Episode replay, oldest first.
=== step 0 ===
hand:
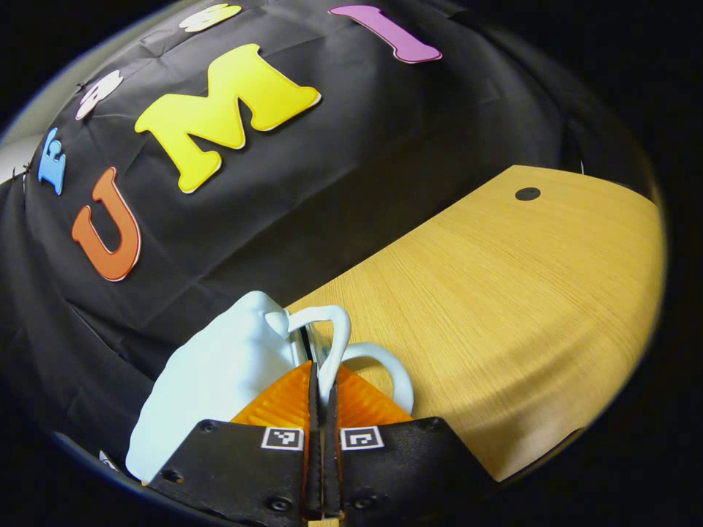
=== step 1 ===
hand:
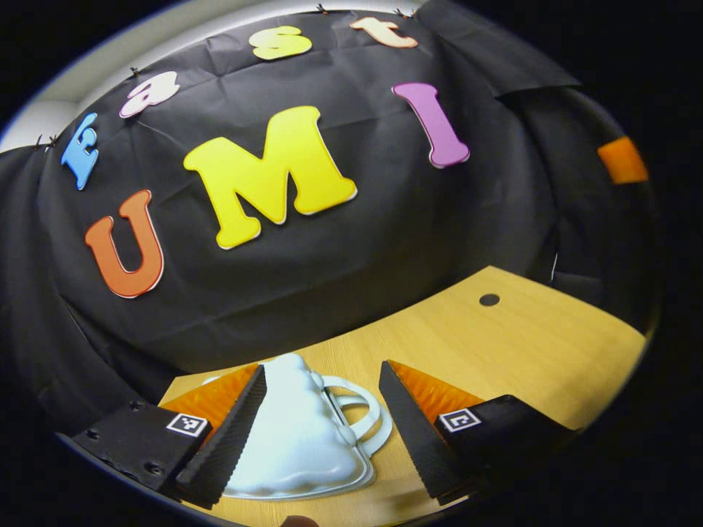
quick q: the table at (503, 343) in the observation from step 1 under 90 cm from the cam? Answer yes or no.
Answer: Yes
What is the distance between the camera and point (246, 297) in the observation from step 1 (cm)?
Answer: 51.0 cm
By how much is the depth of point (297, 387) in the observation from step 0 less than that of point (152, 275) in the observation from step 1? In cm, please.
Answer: 34.8 cm
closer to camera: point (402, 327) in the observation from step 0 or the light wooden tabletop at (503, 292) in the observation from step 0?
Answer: The light wooden tabletop at (503, 292) in the observation from step 0
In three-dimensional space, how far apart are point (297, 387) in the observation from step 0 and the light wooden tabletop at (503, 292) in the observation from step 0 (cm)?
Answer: 25.5 cm
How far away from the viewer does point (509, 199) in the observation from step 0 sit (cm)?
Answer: 38.0 cm
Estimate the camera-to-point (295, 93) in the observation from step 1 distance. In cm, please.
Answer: 42.9 cm
